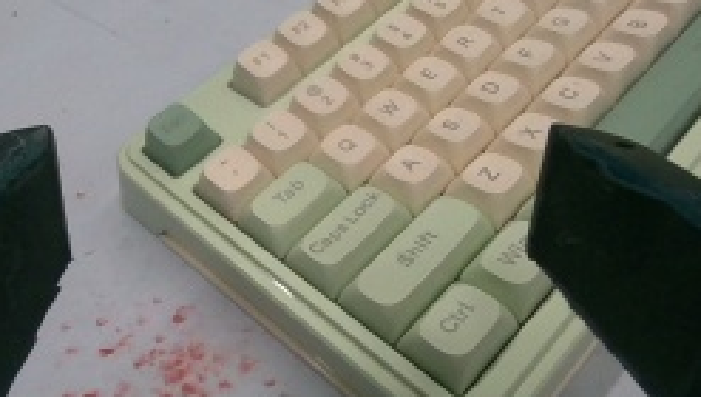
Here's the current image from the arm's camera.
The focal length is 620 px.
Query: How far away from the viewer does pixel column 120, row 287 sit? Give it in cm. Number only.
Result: 19.4
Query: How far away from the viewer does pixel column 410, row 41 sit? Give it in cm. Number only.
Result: 20.3
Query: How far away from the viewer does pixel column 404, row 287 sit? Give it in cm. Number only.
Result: 14.8
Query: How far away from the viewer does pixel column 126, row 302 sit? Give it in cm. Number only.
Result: 19.0
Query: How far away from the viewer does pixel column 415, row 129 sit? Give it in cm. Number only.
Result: 18.7
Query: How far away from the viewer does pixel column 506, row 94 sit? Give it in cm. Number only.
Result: 18.6
